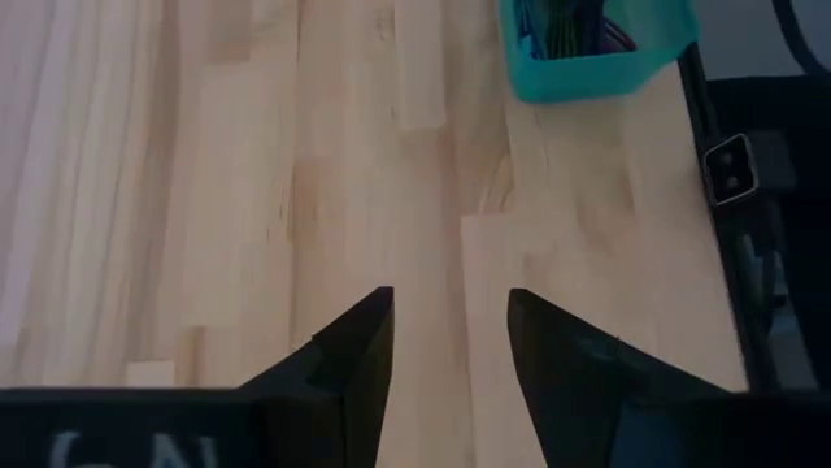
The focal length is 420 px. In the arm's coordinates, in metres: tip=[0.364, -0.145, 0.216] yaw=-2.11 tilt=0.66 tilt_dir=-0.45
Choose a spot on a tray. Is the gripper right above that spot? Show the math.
Tray: pixel (586, 72)
Where the gripper would land: (452, 351)
Error right in the picture ≈ 0.106 m
Error up in the picture ≈ 0.199 m
Picture right, in the arm's axes = (cos(yaw), sin(yaw)) = (cos(-2.11), sin(-2.11)) = (-0.513, -0.858)
Picture up, in the arm's axes = (-sin(yaw), cos(yaw)) = (0.858, -0.513)
Move = error right × picture right + error up × picture up = 0.106 × (-0.513, -0.858) + 0.199 × (0.858, -0.513) = (0.116, -0.193) m
New position = tip + move = (0.364, -0.145) + (0.116, -0.193) = (0.480, -0.338) m
Length of the move = √(0.116² + (-0.193)²) = 0.225 m
Lined up (within 0.02 m)? 0.225 ≥ 0.02, so no
